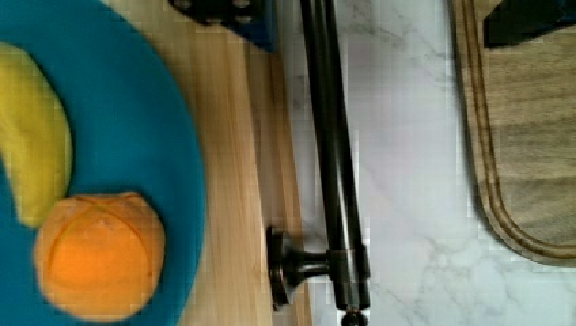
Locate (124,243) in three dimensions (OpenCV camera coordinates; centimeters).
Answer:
(-7.3, 3.7, 18.1)

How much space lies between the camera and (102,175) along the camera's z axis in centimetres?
23.0

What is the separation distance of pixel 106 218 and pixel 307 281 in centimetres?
20.5

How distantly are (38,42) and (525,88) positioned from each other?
0.32 metres

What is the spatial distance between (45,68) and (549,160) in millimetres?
334

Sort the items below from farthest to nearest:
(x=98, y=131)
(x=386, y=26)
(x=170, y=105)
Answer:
1. (x=386, y=26)
2. (x=98, y=131)
3. (x=170, y=105)

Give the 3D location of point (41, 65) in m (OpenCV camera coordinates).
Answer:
(-0.141, -0.052, 0.235)

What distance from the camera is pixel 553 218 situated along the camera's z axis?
30.2 centimetres

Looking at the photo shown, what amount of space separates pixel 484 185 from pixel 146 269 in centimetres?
24.0

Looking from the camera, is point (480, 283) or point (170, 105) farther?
point (480, 283)

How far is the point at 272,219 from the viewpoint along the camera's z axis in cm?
26.4

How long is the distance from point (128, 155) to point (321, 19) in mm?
140

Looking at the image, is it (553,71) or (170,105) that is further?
(553,71)

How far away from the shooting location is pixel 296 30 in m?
0.36

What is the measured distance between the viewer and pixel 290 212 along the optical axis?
32.3 centimetres

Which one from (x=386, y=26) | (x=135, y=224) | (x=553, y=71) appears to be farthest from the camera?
(x=386, y=26)

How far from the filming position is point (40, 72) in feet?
0.74

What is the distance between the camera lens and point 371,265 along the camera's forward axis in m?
0.34

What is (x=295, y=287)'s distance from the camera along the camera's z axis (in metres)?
0.26

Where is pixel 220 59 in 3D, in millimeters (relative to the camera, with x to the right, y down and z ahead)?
(-40, -54, 227)

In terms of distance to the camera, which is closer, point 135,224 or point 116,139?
point 135,224

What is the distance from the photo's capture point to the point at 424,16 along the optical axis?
0.33 m

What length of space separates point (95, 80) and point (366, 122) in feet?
0.67
